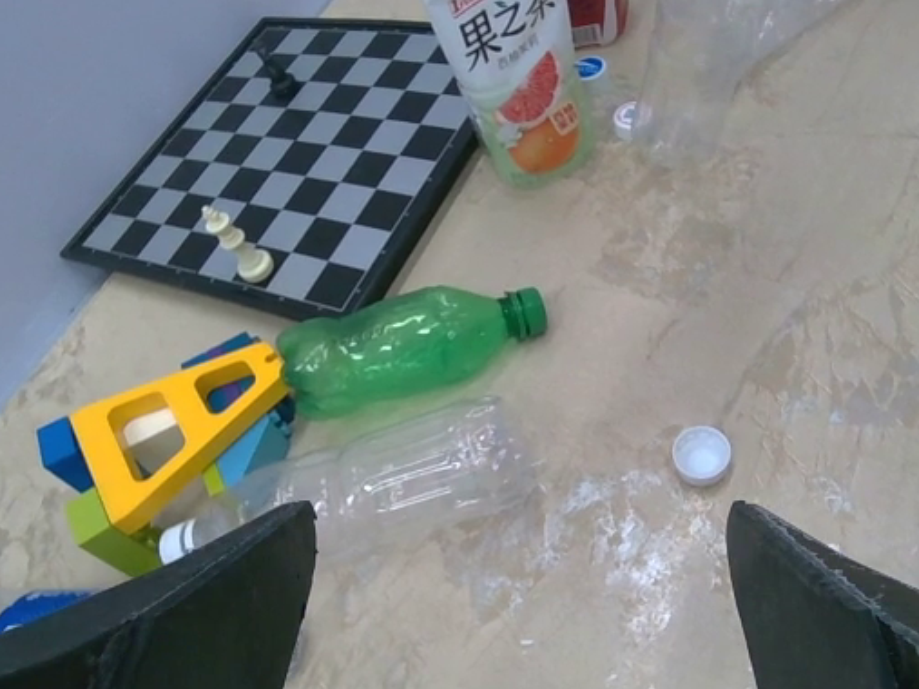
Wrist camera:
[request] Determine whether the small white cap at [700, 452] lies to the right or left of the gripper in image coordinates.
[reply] Right.
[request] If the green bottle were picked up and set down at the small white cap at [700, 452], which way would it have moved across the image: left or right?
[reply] Right.
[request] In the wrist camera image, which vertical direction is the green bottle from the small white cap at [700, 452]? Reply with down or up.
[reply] Up.
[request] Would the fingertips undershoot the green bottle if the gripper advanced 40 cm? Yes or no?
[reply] No.
